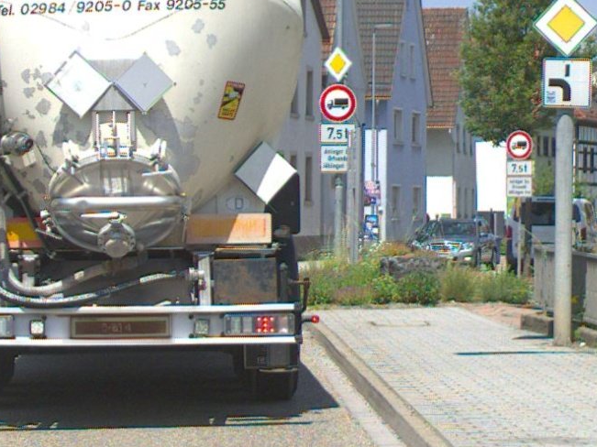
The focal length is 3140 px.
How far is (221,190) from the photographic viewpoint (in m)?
19.9

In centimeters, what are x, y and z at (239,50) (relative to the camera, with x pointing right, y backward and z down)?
(-37, -1972, -108)

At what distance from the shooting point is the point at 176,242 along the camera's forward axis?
791 inches

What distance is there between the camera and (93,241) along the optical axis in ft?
65.6

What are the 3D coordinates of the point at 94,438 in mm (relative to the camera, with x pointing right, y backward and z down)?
(-1284, -19811, 1345)

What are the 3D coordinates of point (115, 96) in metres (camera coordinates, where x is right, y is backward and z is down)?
(-1.14, -19.49, -0.78)

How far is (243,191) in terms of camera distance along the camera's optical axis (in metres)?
20.3

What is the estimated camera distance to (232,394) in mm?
23797

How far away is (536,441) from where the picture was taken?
690 inches

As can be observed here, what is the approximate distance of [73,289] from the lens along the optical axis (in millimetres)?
19938

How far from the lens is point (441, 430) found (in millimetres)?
18572

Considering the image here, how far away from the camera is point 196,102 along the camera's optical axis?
1967 cm
